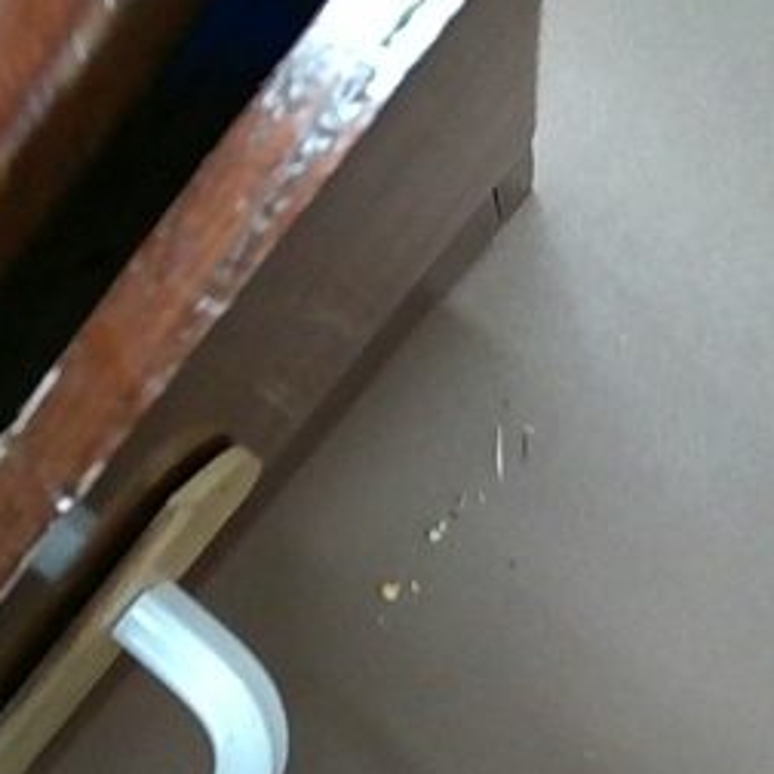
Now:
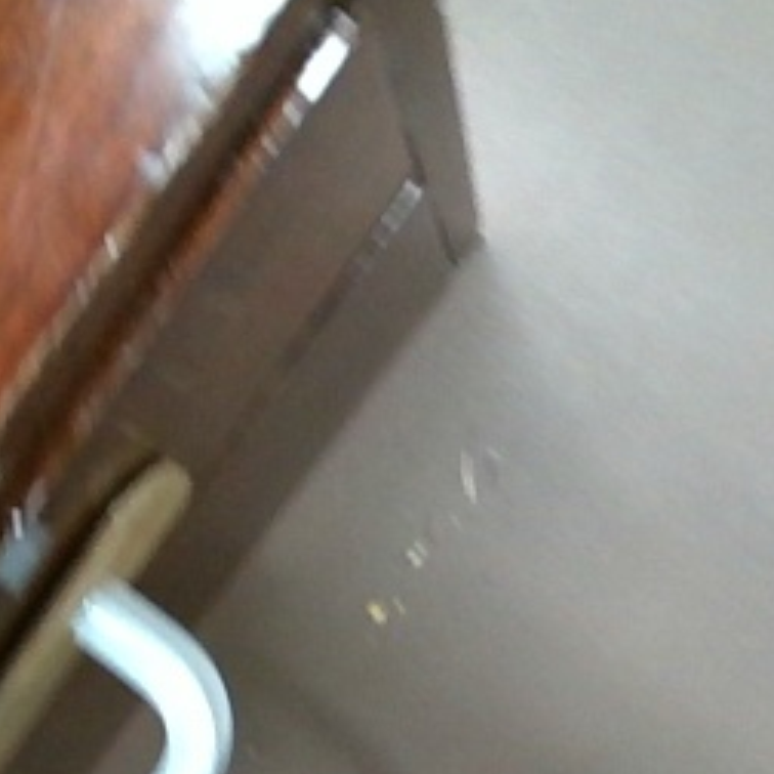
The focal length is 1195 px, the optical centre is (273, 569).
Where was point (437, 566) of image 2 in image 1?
[459, 547]
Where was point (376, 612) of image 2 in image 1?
[389, 593]
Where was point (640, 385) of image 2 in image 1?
[694, 364]
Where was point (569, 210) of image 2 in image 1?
[630, 168]
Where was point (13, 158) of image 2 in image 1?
out of view
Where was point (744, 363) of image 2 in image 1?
out of view
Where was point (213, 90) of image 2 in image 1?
out of view
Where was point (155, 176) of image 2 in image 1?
out of view
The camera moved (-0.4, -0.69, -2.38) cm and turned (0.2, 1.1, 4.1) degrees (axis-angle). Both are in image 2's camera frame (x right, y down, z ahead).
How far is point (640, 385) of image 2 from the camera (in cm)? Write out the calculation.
In image 1: (694, 364)
Lens distortion: small
Without the rotation = (694, 364) rotated by (-0.2, -1.1, -4.1) degrees = (653, 341)
Shift in y = 341 - 385 = -44 px
Pixels from centre = 341 - 569 = -228 px
Depth = (focal length * move down - pixels from centre * move ahead) / shift = (1195 * (-0.69) - (-228) * (-2.38)) / (-44) = (-824.55 - 542.64) / (-44) = -1367.19 / (-44) = 31.1 cm
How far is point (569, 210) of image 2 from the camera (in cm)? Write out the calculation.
In image 1: (630, 168)
Lens distortion: small
Without the rotation = (630, 168) rotated by (-0.2, -1.1, -4.1) degrees = (576, 151)
Shift in y = 151 - 210 = -59 px
Pixels from centre = 151 - 569 = -418 px
Depth = (focal length * move down - pixels from centre * move ahead) / shift = (1195 * (-0.69) - (-418) * (-2.38)) / (-59) = (-824.55 - 994.84) / (-59) = -1819.39 / (-59) = 30.8 cm
